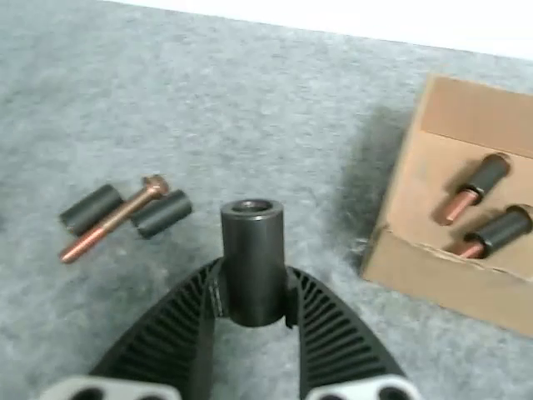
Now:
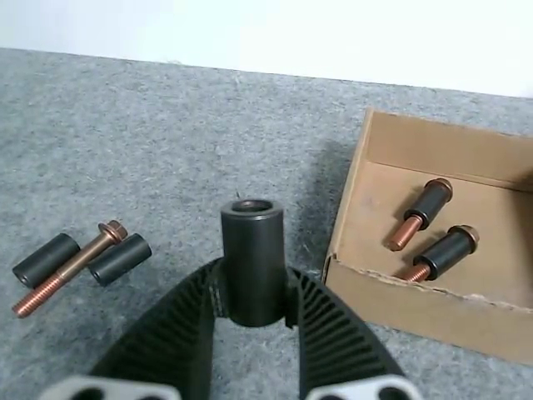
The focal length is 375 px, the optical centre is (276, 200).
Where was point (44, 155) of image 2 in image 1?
[88, 105]
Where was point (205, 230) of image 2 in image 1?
[247, 190]
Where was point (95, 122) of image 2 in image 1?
[139, 73]
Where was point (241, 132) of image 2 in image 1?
[287, 92]
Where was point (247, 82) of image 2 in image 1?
[295, 39]
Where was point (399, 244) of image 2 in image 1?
[449, 219]
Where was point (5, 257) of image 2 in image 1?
[53, 203]
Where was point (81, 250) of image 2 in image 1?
[124, 202]
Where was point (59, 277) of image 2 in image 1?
[102, 228]
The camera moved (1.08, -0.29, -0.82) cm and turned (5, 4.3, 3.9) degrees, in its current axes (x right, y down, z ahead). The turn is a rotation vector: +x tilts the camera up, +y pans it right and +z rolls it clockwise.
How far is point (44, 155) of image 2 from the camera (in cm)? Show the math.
In image 1: (88, 105)
Lens distortion: small
Corrected for the turn = (88, 105) rotated by (-5, -4.3, -3.9) degrees = (50, 150)
Disparity in x = 50 − 44 = 6 px, too small to triangulate
Depth by eye ≈ 31.7 cm
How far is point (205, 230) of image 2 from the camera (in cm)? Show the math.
In image 1: (247, 190)
Lens distortion: small
Corrected for the turn = (247, 190) rotated by (-5, -4.3, -3.9) degrees = (219, 226)
Disparity in x = 219 − 205 = 14 px
Pixels from centre = 219 − 276 = -57 px
Depth = (focal length × move right − pixels from centre × move ahead) ÷ disparity = (375 × 1.08 − (-57) × (-0.82)) ÷ 14 = (405 − 46.74) ÷ 14 = 358.26 ÷ 14 = 25.6 cm
